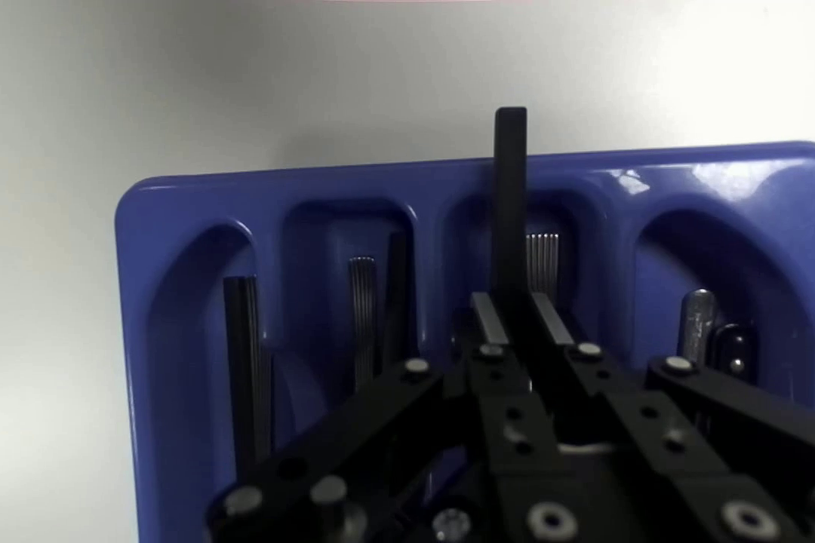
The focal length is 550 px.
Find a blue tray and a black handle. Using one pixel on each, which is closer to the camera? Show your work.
Blue tray: pixel (193, 193), depth ≈ 22.9 cm
Black handle: pixel (511, 196), depth ≈ 17.2 cm
Comparison: 17.2 < 22.9
Closer: black handle
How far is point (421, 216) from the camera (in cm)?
20.6
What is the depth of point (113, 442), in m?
0.31
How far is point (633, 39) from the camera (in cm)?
23.2
